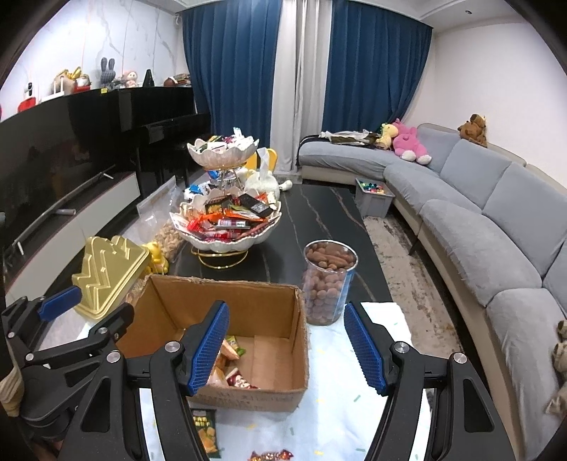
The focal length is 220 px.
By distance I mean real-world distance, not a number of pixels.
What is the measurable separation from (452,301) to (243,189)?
1194 millimetres

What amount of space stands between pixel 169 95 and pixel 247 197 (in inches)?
81.92

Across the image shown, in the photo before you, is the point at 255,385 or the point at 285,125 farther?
the point at 285,125

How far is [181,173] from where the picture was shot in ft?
5.971

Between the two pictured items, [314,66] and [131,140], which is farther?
[314,66]

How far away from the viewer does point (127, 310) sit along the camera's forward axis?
5.22 inches

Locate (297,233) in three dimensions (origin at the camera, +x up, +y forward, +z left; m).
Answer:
(0.033, 0.679, -0.033)

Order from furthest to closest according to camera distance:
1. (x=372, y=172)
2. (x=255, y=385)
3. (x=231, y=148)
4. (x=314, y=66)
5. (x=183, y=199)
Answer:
(x=314, y=66) > (x=372, y=172) > (x=183, y=199) > (x=231, y=148) > (x=255, y=385)

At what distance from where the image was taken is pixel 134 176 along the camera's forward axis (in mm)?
1327

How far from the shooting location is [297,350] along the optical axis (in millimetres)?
277

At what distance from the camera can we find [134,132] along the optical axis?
119.2 centimetres

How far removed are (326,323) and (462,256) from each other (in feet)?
2.364

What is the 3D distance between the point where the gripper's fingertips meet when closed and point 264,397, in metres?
0.140

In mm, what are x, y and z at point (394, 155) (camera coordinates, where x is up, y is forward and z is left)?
(879, 1855, -1070)

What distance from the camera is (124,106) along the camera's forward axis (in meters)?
1.110

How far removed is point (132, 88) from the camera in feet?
3.578

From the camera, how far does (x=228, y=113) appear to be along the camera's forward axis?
2155 mm

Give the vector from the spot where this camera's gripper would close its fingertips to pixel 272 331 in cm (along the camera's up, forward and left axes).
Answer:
(-11.6, 23.1, 2.6)

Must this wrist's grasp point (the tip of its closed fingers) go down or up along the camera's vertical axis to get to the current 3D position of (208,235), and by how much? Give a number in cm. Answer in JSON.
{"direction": "up", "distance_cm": 5.7}

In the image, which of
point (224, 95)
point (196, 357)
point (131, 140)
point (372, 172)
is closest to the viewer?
point (196, 357)

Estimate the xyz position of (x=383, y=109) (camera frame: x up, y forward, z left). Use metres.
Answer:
(1.587, 2.045, -1.140)

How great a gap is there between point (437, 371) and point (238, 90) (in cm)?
271.3

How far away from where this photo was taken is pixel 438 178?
1.524 metres

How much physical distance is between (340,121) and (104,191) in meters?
2.425

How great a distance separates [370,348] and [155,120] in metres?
2.356

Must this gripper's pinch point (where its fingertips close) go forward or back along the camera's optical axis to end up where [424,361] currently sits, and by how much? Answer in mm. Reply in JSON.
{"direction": "back", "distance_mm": 65}

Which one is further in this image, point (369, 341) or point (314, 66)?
point (314, 66)
